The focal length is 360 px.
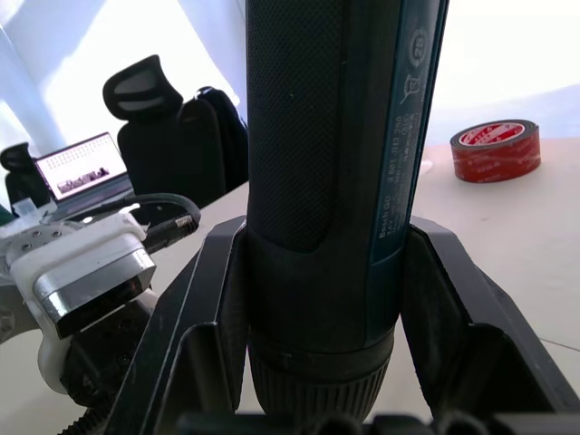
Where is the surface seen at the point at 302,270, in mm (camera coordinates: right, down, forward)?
(3, 11, 71)

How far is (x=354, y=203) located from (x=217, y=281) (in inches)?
1.14

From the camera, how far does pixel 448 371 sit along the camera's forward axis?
62 millimetres

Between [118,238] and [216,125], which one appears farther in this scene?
[216,125]

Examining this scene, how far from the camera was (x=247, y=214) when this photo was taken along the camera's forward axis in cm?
7.9

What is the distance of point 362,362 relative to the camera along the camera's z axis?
8.0 centimetres

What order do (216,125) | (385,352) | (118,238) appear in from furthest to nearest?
(216,125), (118,238), (385,352)

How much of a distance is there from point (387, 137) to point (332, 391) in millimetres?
58

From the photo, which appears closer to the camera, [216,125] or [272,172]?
[272,172]

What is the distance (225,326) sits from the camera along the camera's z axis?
0.061m

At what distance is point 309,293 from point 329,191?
2.2cm

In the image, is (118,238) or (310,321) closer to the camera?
(310,321)

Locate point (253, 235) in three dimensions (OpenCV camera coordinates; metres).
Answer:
(-0.008, 0.004, 0.077)

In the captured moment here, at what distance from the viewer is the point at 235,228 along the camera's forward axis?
0.275 ft

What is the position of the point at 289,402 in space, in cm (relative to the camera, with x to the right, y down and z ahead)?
(0.0, 4.5, 8.5)

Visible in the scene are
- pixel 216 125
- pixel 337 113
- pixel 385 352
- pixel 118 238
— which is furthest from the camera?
pixel 216 125

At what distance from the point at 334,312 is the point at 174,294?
32mm

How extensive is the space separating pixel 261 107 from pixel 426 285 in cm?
4.7

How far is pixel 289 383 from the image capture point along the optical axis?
8.3cm

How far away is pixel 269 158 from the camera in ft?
0.222

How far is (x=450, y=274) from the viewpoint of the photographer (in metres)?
0.064

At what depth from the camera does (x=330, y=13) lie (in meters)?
0.055

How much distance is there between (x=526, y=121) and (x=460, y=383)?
1.659 feet
